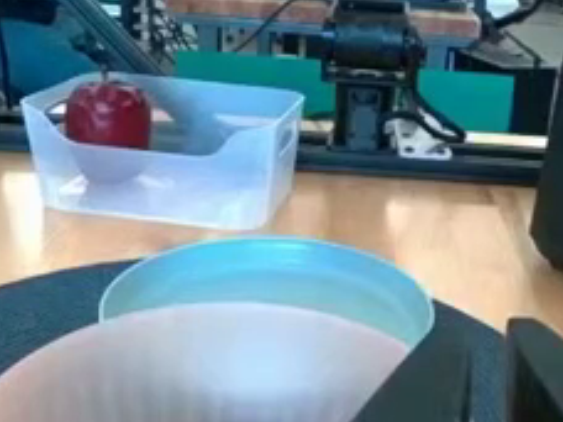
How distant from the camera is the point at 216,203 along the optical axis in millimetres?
620

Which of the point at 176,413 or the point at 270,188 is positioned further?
the point at 270,188

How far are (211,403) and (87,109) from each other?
1.221ft

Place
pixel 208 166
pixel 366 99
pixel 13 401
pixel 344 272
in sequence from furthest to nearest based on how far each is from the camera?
pixel 366 99, pixel 208 166, pixel 344 272, pixel 13 401

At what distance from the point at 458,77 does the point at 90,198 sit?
1482mm

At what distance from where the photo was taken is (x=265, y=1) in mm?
2057

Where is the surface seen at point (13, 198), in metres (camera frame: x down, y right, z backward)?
(-0.009, -0.214, -0.688)

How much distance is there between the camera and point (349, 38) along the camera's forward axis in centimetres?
72.0

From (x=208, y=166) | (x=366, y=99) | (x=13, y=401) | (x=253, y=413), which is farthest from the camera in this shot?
(x=366, y=99)

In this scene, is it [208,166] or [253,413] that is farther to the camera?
[208,166]

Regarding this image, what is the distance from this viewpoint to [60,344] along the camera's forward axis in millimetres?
335

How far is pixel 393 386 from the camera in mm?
82

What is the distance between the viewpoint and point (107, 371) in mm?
348

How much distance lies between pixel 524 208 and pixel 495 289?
0.592 feet

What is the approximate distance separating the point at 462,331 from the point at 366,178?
0.302 metres

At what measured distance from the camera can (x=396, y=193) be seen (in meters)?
0.722

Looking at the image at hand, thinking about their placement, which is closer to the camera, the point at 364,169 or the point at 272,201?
the point at 272,201

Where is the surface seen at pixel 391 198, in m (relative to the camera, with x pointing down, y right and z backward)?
(-0.011, 0.100, -0.714)

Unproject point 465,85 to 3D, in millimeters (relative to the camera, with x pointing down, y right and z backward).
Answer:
(-312, 459, -1949)

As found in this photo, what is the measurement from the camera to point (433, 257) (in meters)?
0.589

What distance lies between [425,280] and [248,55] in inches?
59.40

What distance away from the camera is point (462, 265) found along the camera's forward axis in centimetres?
57.5

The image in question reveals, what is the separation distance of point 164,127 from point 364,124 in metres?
0.184
